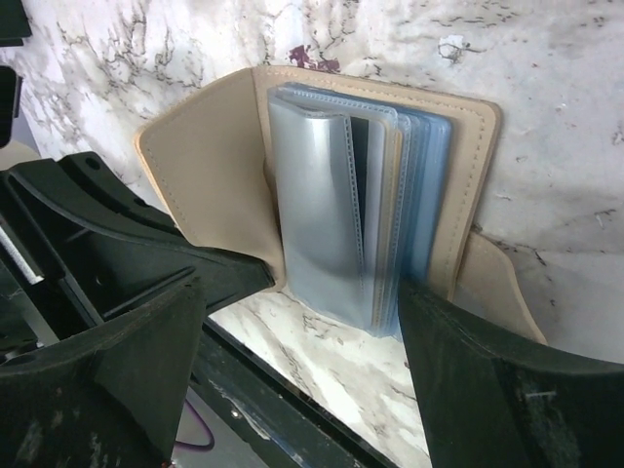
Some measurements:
| point (467, 102) distance to camera | 111mm |
| camera range to point (191, 42) | 191mm |
| point (292, 97) range from camera | 134mm |
| dist point (191, 42) to point (312, 153) | 116mm |
| which nearer point (392, 167) vs point (278, 335) | point (392, 167) |
| point (312, 153) z-depth | 122mm |
